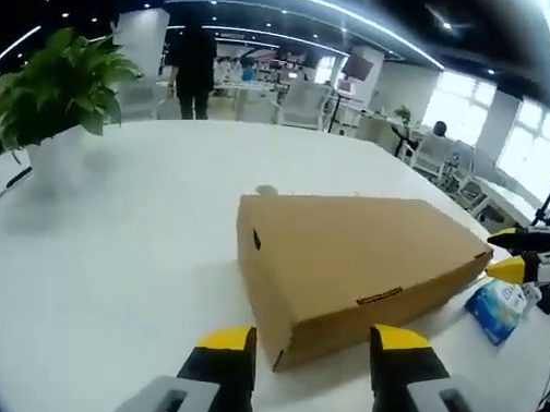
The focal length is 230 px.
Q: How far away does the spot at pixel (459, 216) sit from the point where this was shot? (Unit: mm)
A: 554 millimetres
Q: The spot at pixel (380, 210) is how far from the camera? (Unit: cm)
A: 25.3 centimetres
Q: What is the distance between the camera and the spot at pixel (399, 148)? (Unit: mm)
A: 3225 millimetres
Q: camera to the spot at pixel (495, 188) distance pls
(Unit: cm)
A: 149.9 centimetres
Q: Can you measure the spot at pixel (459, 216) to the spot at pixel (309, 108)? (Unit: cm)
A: 206.6 centimetres
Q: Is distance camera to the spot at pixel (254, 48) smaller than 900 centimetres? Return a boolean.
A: true
